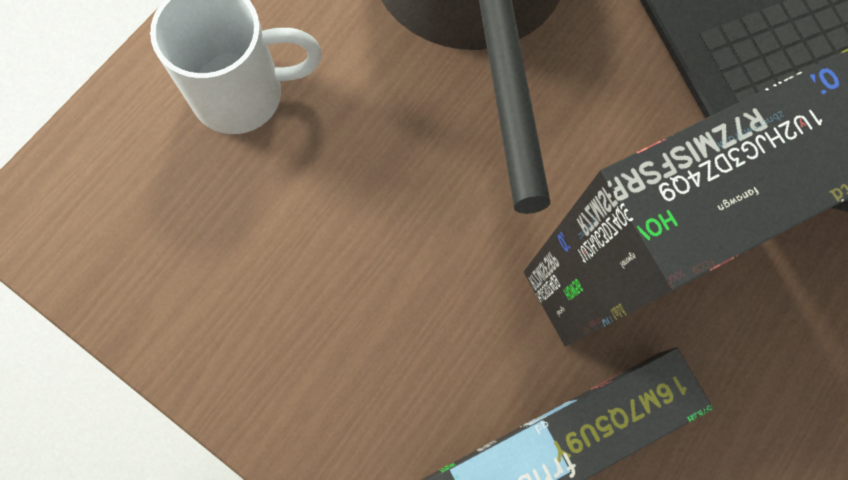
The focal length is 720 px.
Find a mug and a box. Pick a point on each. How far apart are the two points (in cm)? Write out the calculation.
Mug: pixel (216, 48), depth ≈ 55.4 cm
Box: pixel (697, 201), depth ≈ 32.2 cm
Gap in the image plane ≈ 31.0 cm
Depth gap = 55.4 - 32.2 = 23.2 cm
Distance = √(gap in the image plane² + depth gap²) = √(31.0² + 23.2²) = 38.7 cm
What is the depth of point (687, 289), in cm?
53.2
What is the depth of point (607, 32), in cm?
58.5
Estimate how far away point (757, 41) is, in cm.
57.3
